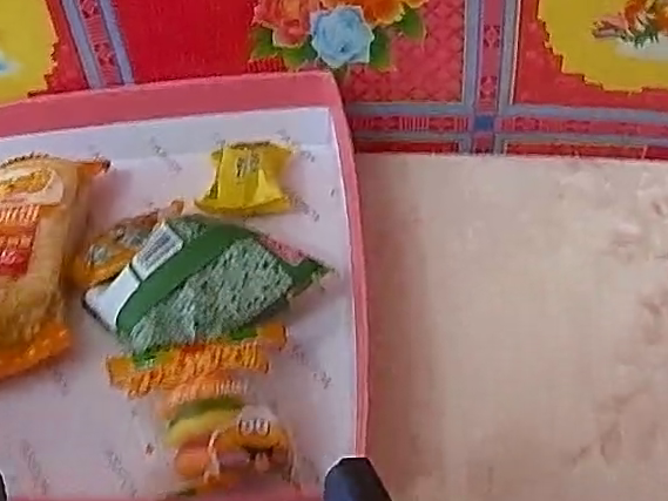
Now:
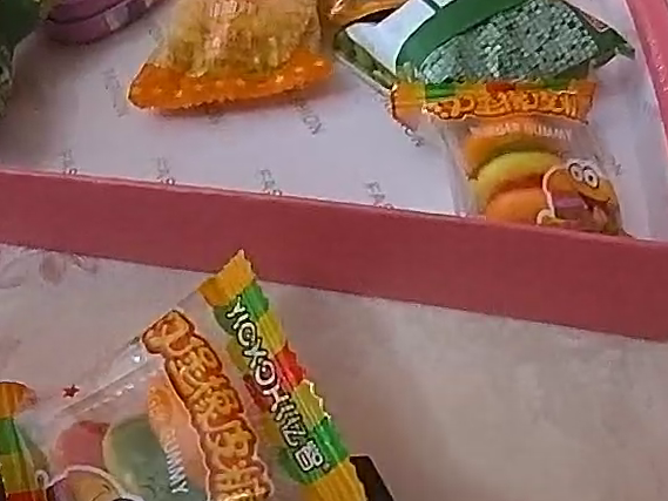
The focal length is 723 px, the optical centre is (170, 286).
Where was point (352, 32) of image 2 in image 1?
[89, 297]
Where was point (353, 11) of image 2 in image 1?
[90, 275]
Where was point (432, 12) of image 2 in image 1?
[137, 284]
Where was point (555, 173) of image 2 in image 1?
[222, 432]
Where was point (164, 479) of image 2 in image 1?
out of view
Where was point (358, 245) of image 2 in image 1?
out of view
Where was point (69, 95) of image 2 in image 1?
out of view
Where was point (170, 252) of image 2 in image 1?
out of view
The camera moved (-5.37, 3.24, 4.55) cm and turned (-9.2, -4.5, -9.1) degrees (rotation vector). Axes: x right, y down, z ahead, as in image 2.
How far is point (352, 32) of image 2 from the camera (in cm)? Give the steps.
Same point in image 1: (89, 297)
Lens distortion: too large to triangulate
Depth ≈ 17.9 cm
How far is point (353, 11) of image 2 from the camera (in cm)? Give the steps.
Same point in image 1: (90, 275)
Lens distortion: too large to triangulate
Depth ≈ 18.2 cm
